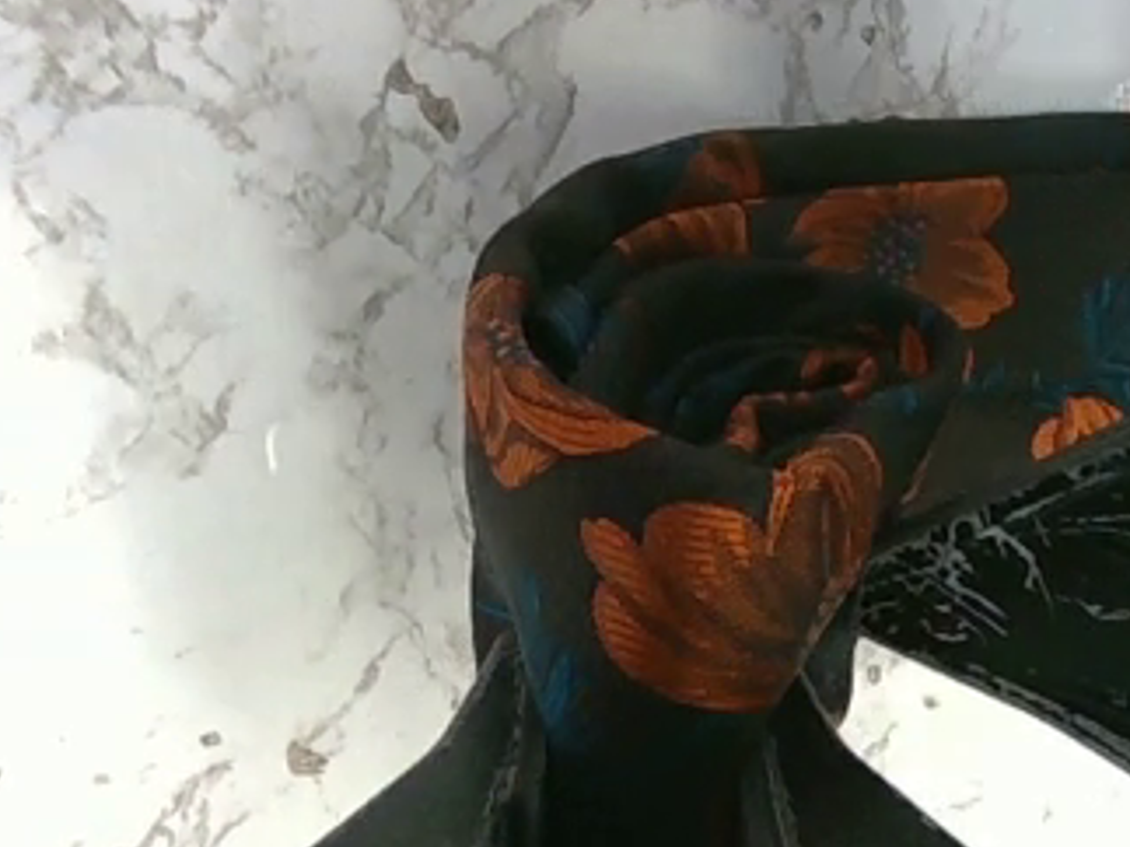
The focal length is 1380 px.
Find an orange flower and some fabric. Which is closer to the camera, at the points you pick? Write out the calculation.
Orange flower: at (711, 603), depth ≈ 11.3 cm
Fabric: at (753, 348), depth ≈ 17.4 cm
Depths: 11.3 < 17.4
Closer: orange flower
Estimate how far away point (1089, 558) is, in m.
0.152
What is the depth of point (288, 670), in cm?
20.6
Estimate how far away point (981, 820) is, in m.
0.245
